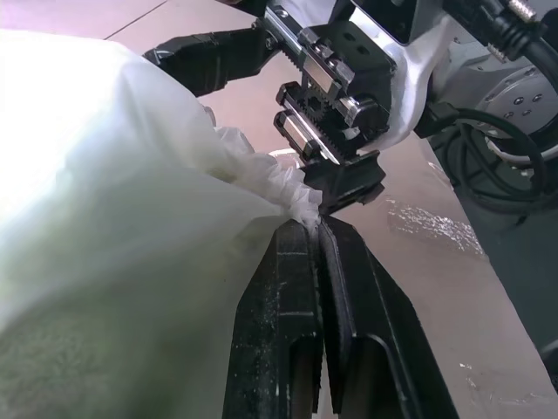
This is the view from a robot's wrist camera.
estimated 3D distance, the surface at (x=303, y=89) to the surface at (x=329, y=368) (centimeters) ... 12.4
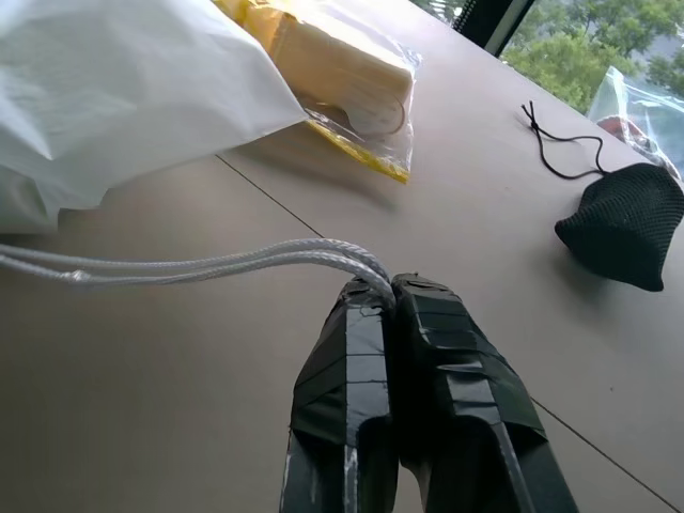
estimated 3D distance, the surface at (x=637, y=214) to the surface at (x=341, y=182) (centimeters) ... 23.5
